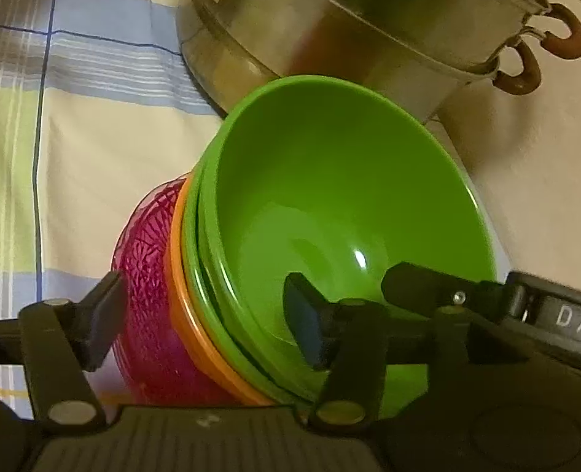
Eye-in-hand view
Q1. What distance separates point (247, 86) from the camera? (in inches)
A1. 13.0

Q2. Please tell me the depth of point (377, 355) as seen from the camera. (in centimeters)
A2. 8.6

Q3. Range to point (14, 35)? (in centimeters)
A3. 30.2

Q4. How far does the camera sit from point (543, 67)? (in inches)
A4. 17.8

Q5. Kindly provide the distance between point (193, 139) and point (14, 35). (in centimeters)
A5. 17.9

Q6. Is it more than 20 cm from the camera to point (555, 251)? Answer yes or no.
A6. yes

